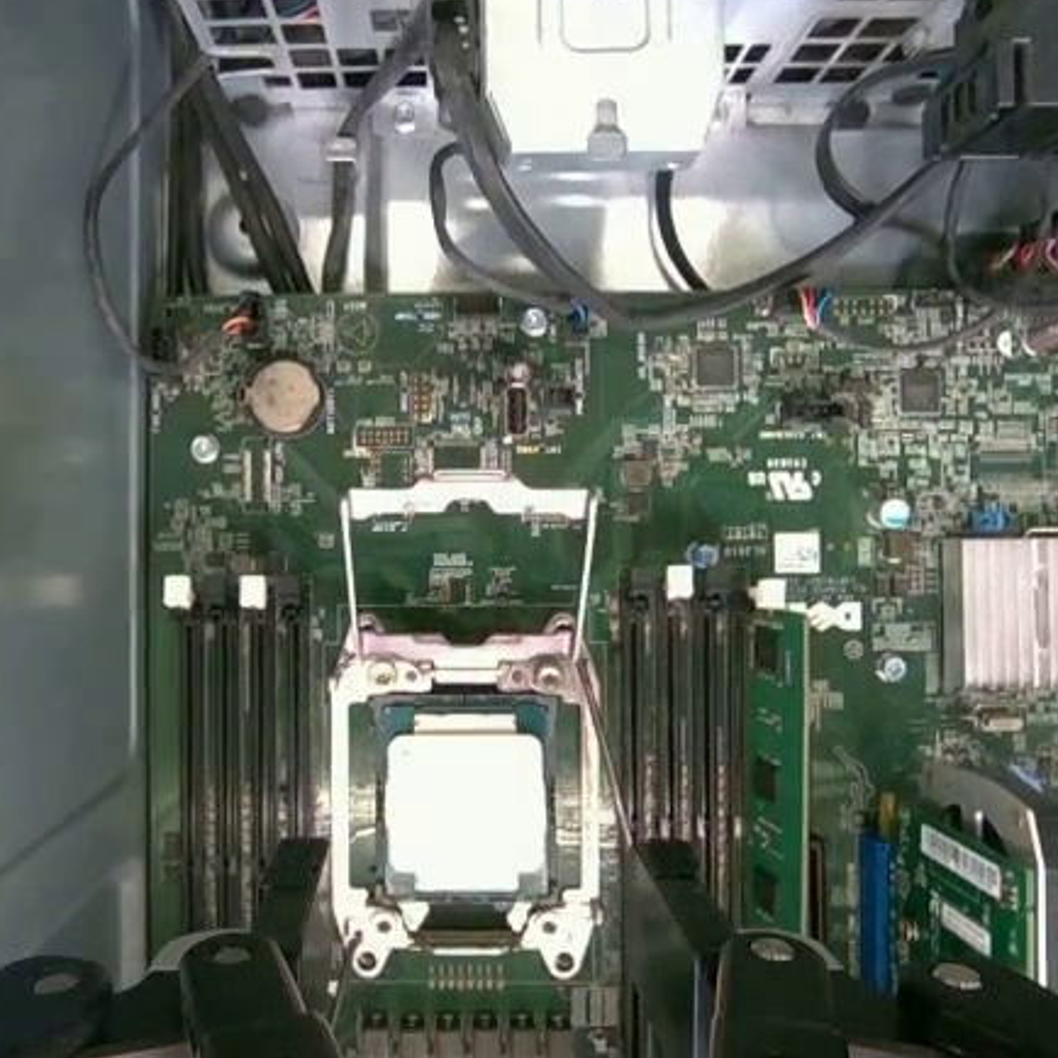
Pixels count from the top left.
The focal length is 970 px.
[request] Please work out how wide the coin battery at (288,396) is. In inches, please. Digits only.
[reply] 0.9
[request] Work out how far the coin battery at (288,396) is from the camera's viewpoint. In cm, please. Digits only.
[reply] 27.2
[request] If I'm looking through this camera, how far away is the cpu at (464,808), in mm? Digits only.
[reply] 266
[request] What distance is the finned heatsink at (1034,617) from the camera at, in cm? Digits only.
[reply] 26.0
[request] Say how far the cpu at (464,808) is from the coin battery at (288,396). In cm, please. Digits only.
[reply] 12.4
